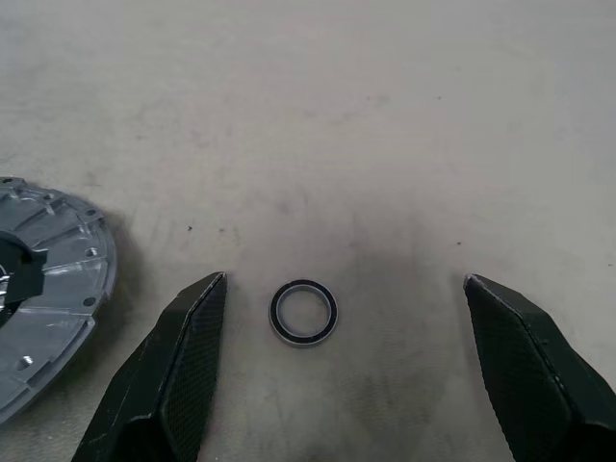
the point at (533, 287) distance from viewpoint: 11.5 cm.
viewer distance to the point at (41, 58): 15.0 cm.
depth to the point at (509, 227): 12.7 cm.
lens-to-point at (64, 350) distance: 7.8 cm.
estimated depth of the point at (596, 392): 6.3 cm.
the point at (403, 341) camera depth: 10.3 cm.
